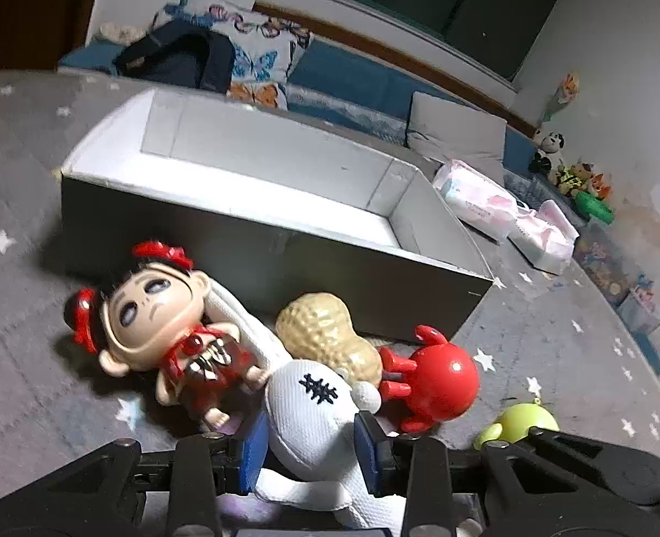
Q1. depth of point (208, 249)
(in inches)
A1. About 8.5 inches.

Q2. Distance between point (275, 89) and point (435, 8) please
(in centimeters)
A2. About 171.2 centimeters.

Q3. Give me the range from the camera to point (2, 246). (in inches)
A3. About 8.2 inches.

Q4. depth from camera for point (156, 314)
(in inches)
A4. About 6.4 inches.

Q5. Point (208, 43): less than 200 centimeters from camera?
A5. Yes.

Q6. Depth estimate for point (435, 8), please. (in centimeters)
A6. About 239.8 centimeters.

